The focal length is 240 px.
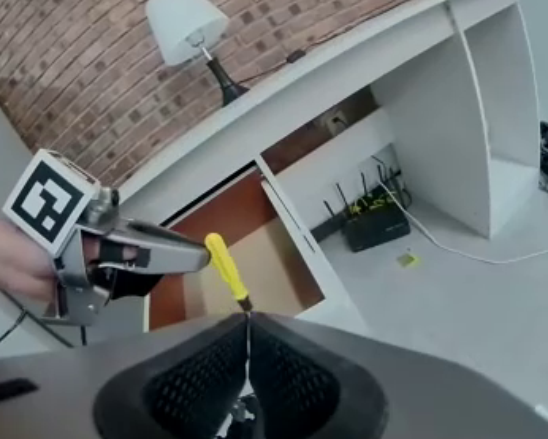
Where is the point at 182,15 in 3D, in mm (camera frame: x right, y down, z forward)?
(-218, -503, 448)

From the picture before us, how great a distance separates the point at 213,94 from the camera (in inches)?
31.92

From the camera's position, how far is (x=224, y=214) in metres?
0.463

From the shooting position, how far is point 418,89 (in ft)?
1.969

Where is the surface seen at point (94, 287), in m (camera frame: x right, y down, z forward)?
(-0.165, 0.066, 0.186)

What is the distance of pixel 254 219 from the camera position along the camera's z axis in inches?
19.61

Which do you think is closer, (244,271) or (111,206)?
(111,206)

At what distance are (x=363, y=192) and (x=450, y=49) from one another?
0.701m

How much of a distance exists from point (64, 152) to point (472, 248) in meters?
1.575

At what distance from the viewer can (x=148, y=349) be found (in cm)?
6.7

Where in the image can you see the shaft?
(243, 303)

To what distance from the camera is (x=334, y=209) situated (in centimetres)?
107.4

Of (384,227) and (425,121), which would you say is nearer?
(425,121)

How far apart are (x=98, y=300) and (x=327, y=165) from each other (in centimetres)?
84.1

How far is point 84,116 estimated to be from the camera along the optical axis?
2.359ft

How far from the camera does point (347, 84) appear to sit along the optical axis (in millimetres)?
377

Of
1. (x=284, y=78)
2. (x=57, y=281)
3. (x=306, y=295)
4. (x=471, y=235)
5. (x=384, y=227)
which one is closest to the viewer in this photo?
(x=57, y=281)

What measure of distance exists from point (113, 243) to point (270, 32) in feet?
3.038
